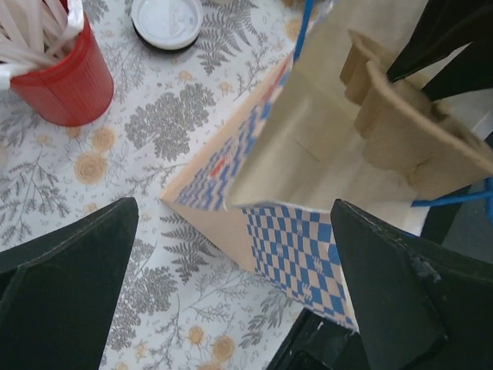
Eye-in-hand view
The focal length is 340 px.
1. Which vertical edge of the frame is the closest one to the red cup near (x=70, y=94), left or right?
left
2. From the camera's perspective, should a hand pushing the red cup near (x=70, y=94) sideways toward the gripper start on its right or left side?
left
3. If objects in the photo were listed from top to bottom, which of the red cup near (x=70, y=94) or the white lid near (x=167, y=10) would come earlier?
the white lid
